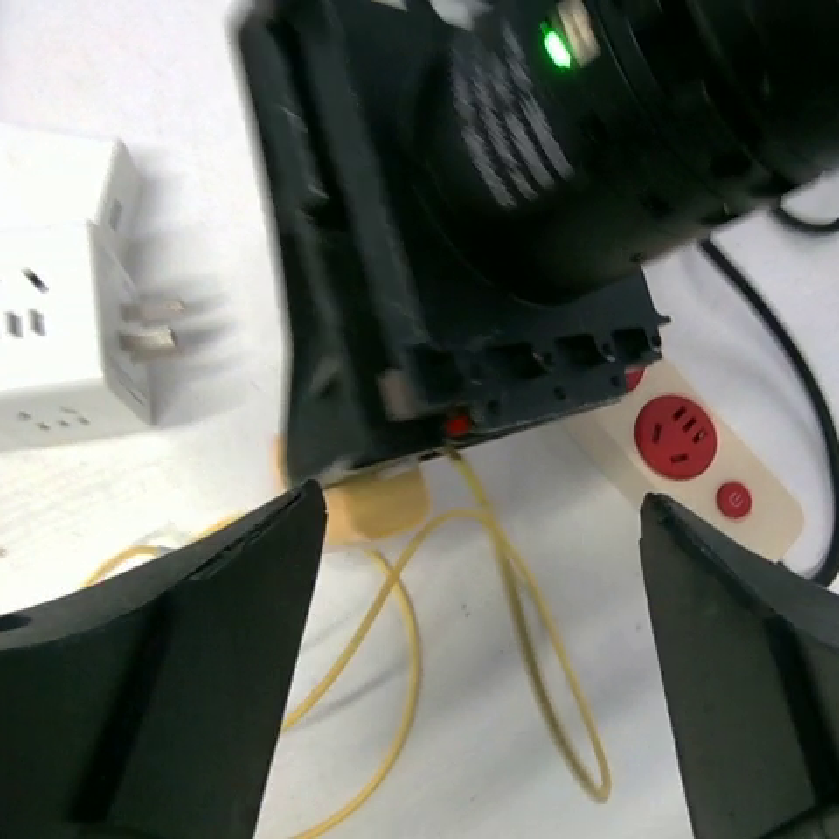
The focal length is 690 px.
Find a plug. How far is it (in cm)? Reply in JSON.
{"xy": [49, 336], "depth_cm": 21.2}
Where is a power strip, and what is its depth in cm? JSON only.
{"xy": [659, 441], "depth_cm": 28.1}
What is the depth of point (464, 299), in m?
0.127
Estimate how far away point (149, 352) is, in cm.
24.5
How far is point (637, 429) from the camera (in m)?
0.281
